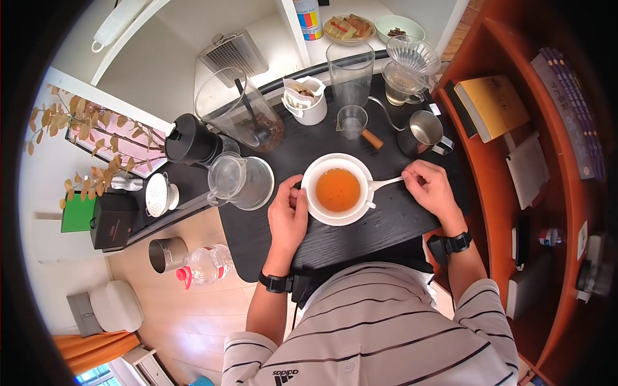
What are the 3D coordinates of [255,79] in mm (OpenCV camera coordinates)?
(-171, -313, 425)

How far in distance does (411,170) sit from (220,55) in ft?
1.574

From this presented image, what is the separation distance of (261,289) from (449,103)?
698mm

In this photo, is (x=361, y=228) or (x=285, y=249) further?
(x=361, y=228)

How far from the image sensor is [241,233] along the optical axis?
429 millimetres

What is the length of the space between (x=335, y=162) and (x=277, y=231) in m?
0.163

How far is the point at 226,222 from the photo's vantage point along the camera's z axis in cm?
43.9

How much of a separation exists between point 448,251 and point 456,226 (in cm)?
6.1

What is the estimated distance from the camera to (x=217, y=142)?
0.354 m

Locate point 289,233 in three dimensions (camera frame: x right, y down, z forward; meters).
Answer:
(-0.057, 0.062, 0.354)

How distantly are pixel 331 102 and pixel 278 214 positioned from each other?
28.1 cm

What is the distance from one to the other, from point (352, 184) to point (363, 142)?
0.125 meters

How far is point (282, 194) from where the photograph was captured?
0.357 m

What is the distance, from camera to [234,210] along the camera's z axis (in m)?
0.430

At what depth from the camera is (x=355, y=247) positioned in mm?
404

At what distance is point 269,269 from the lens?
14.19 inches

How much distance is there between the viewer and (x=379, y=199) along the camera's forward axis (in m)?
0.397

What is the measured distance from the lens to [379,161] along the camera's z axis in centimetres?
40.6

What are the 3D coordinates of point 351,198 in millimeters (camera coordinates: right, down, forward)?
(58, -3, 373)
